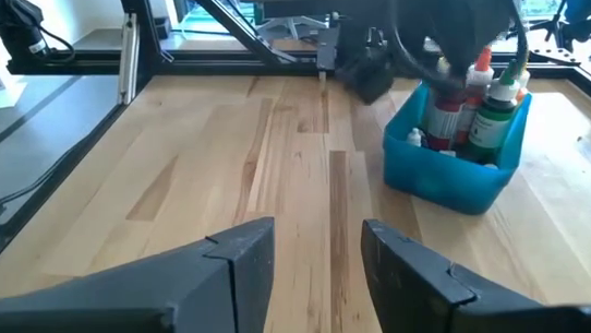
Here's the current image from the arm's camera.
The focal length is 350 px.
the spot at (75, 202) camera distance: 38.6 centimeters
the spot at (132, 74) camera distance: 58.7 centimeters
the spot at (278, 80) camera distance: 61.5 centimeters
